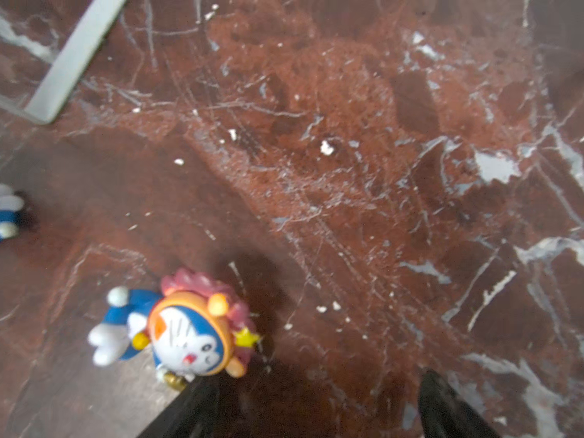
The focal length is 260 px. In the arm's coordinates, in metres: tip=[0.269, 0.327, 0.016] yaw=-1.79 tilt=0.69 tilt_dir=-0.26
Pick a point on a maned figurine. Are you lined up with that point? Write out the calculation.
Maned figurine: at (194, 323)
Where the gripper would land if lowered vertically: (311, 376)
Offset right in the image ~ -0.036 m
Offset up in the image ~ 0.022 m
Image right, in the arm's axes = (cos(yaw), sin(yaw)) = (cos(-1.79), sin(-1.79)) = (-0.217, -0.976)
Image up, in the arm's axes = (-sin(yaw), cos(yaw)) = (0.976, -0.217)
Move = offset right * image right + offset up * image up = -0.036 * (-0.217, -0.976) + 0.022 * (0.976, -0.217) = (0.029, 0.030) m
New position = tip + move = (0.269, 0.327) + (0.029, 0.030) = (0.298, 0.357) m
Distance to move = sqrt(0.029**2 + 0.030**2) = 0.042 m
Lined up (within 0.02 m)? 0.042 >= 0.02, so no
